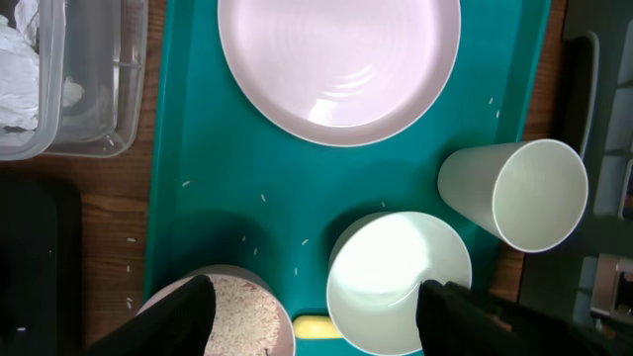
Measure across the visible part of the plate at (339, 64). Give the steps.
Actual size ≈ 17.2 cm
Edges: (232, 73), (450, 73)
Size in the image = 450 − 232 = 218 px
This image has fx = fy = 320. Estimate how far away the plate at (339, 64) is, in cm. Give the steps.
Depth = focal length × actual size / size in the image = 320 × 17.2 / 218 = 25.2 cm
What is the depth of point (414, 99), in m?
0.27
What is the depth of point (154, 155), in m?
0.24
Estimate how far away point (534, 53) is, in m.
0.28
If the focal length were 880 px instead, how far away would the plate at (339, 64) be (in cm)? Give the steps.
Depth = focal length × actual size / size in the image = 880 × 17.2 / 218 = 69.4 cm
